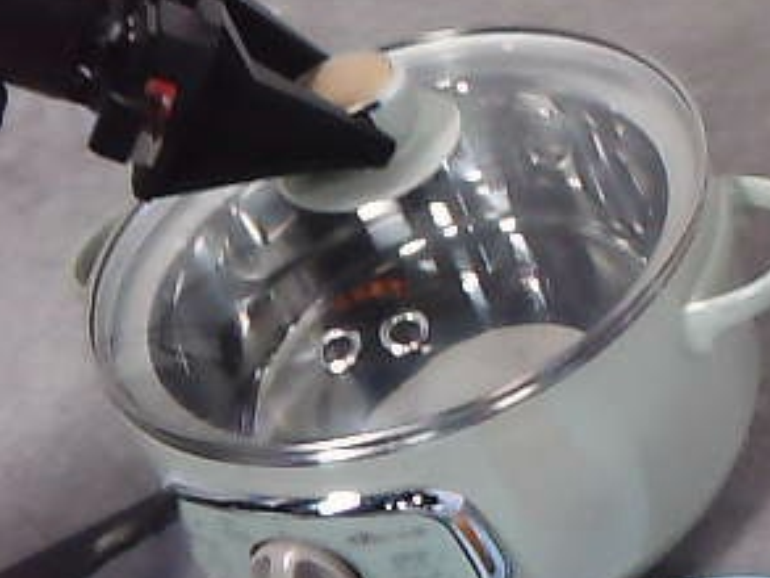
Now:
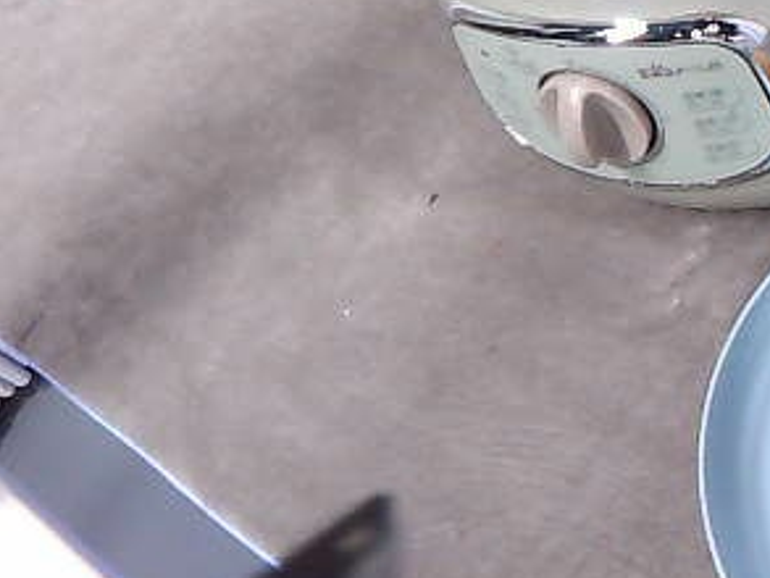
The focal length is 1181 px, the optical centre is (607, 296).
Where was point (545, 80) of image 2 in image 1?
[257, 548]
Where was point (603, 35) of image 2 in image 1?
[315, 508]
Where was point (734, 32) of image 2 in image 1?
[435, 502]
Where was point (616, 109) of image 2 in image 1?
[326, 573]
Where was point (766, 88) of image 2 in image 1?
[466, 548]
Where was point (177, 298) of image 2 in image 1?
out of view
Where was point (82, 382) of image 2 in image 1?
out of view
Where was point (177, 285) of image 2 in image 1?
out of view
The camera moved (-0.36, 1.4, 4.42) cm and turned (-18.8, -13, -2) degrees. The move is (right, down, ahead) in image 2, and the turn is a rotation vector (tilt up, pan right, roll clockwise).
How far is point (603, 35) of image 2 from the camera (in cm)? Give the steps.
Match in image 1: (315, 508)
Lens distortion: small
With the camera's turn undone = (315, 508) rotated by (18.8, 13, 2) degrees = (591, 109)
Disparity in y = 109 - 35 = 74 px
Pixels from centre = 109 - 296 = -187 px
Depth = (focal length * move down - pixels from centre * move ahead) / disparity = (1181 * 1.4 - (-187) * 4.42) / 74 = (1653.4 - (-826.54)) / 74 = 2479.94 / 74 = 33.5 cm
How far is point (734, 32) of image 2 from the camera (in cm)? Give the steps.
Match in image 1: (435, 502)
Lens distortion: small
With the camera's turn undone = (435, 502) rotated by (18.8, 13, 2) degrees = (707, 108)
Disparity in y = 108 - 32 = 76 px
Pixels from centre = 108 - 296 = -188 px
Depth = (focal length * move down - pixels from centre * move ahead) / disparity = (1181 * 1.4 - (-188) * 4.42) / 76 = (1653.4 - (-830.96)) / 76 = 2484.36 / 76 = 32.7 cm
